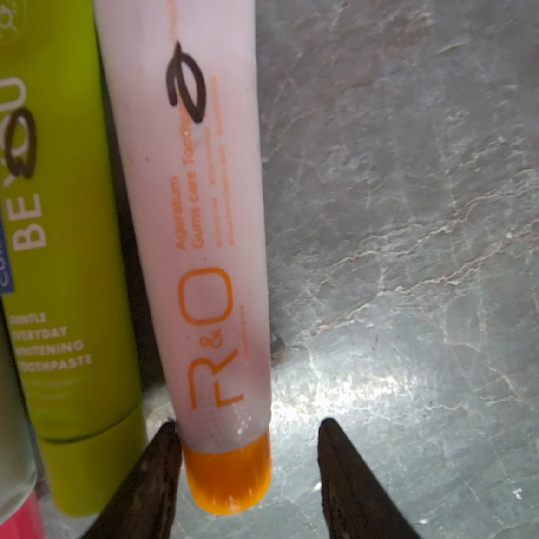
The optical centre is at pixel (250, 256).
If the gripper's fingertips are the origin and the axes are the camera's (x right, y down, z forward), what are the dark scribble's coordinates in mm? [-15, -90, -19]
